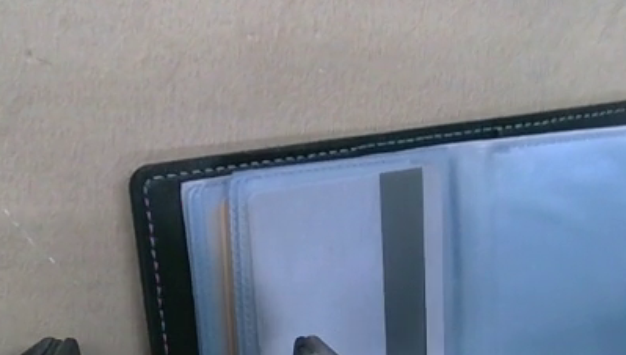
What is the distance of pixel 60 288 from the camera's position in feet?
0.483

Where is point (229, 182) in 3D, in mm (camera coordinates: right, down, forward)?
(-19, 1, 154)

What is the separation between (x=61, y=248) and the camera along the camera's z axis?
0.147 m

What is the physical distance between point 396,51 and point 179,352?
0.094m

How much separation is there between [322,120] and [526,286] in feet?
0.241

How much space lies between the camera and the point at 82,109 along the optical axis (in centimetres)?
14.6

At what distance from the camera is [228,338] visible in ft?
0.520

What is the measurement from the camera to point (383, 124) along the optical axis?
0.182 metres

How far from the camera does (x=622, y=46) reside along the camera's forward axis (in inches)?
8.49

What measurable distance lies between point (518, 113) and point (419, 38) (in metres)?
0.039

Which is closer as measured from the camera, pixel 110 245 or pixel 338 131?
pixel 110 245

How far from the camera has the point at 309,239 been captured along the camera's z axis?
16.4cm

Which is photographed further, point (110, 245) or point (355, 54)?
point (355, 54)

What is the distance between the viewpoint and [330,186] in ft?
0.539

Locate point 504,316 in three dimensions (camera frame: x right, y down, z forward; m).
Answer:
(0.052, 0.039, 0.192)

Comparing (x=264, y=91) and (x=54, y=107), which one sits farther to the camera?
(x=264, y=91)

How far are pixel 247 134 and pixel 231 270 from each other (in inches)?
1.31

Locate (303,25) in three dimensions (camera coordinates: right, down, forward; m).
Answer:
(-0.003, -0.036, 0.169)

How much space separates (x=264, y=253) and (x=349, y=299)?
2.6cm

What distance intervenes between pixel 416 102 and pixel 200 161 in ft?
0.203

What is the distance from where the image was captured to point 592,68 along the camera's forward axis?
0.211 m
